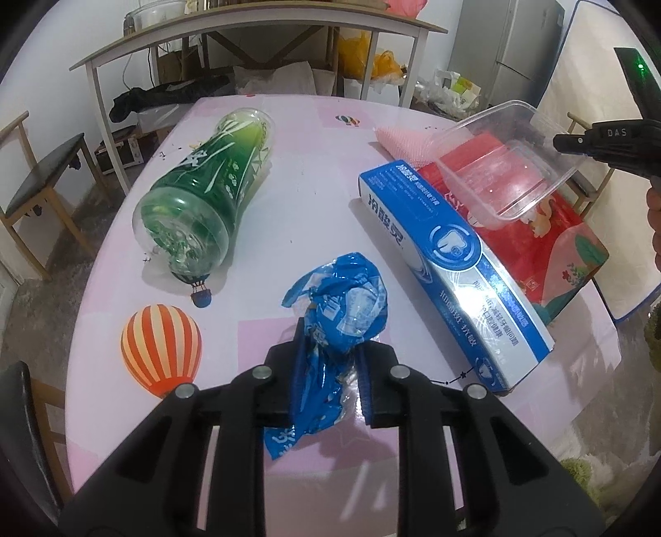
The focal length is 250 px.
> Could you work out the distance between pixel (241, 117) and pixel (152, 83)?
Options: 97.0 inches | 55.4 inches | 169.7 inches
55.4 inches
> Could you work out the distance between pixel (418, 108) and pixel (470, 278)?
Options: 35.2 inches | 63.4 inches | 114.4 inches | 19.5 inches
63.4 inches
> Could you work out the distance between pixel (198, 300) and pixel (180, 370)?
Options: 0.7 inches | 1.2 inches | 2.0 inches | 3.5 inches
2.0 inches
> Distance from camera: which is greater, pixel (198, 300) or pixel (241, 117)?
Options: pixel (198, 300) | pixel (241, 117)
pixel (241, 117)
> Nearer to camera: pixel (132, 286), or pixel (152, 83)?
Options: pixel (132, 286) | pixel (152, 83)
pixel (132, 286)
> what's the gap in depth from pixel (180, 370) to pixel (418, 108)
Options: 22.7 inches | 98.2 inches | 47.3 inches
47.3 inches
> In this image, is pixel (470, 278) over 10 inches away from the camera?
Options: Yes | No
No
